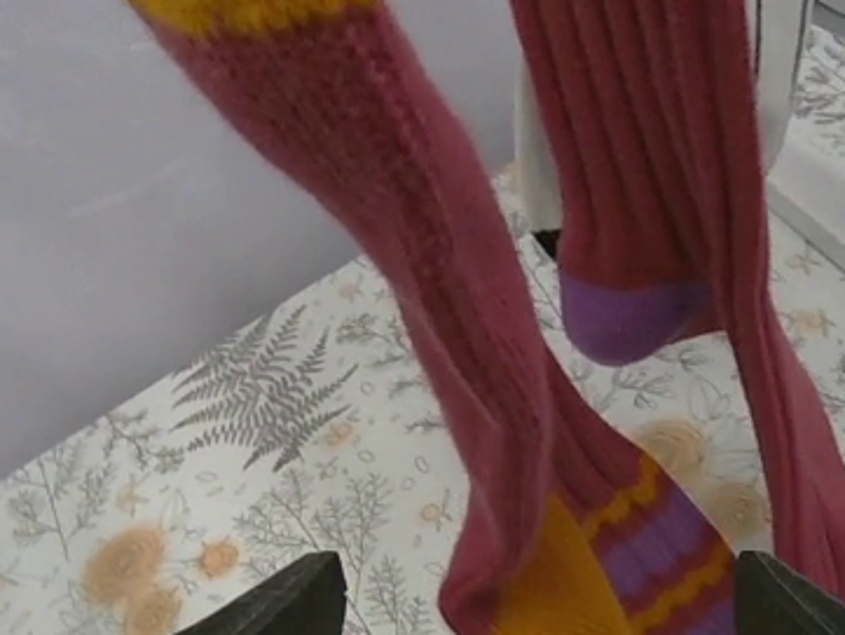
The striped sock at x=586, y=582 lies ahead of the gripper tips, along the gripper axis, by 7 mm.
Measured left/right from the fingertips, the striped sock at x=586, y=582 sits 9 mm right.
